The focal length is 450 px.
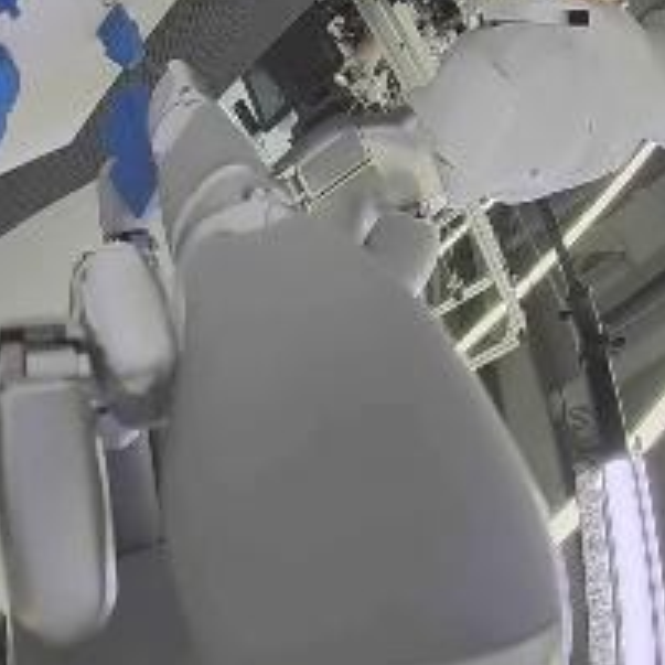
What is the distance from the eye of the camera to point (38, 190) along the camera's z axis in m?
0.35

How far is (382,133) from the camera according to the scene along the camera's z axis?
0.24m

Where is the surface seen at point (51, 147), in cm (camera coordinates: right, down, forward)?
(-20.7, -10.9, 27.5)

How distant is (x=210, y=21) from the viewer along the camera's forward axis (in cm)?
33.9

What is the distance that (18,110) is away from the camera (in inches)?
7.49

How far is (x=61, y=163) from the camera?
0.33 metres

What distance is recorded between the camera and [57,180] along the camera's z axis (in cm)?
37.2

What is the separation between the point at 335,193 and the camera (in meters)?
0.24

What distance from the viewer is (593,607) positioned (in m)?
0.54

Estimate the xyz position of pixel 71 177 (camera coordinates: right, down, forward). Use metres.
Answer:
(-0.267, -0.127, 0.395)

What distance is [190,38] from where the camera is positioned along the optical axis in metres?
0.34
